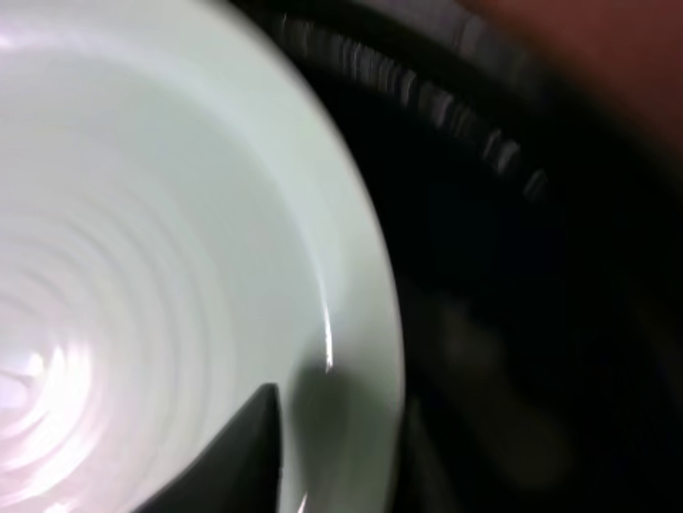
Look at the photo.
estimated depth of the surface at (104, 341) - 118 millimeters
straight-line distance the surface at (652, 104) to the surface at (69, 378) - 169 millimeters
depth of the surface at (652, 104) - 123 millimeters
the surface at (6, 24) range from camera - 119 millimeters
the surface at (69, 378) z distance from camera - 117 millimeters
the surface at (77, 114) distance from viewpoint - 120 millimeters
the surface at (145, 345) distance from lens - 117 millimeters
